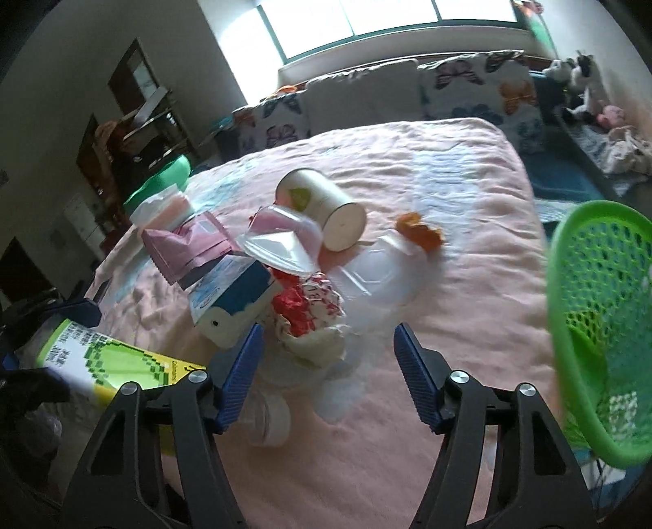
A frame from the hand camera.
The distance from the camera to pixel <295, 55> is 1629mm.
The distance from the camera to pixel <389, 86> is 889mm.
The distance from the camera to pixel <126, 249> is 616mm.
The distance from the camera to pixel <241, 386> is 84mm.
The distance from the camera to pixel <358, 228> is 244mm.
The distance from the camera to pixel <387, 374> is 154mm.
